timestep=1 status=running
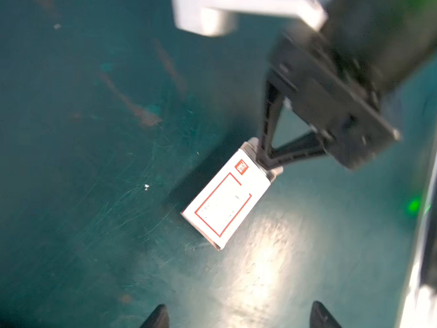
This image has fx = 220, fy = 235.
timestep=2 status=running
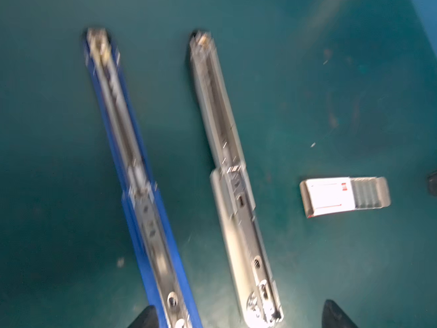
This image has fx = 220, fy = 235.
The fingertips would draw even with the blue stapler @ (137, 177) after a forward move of 0.104 m.
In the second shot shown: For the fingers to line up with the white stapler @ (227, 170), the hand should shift 0.008 m left.
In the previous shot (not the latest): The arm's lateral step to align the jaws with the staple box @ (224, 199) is 0.009 m left.
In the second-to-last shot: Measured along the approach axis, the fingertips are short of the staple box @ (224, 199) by 0.088 m.
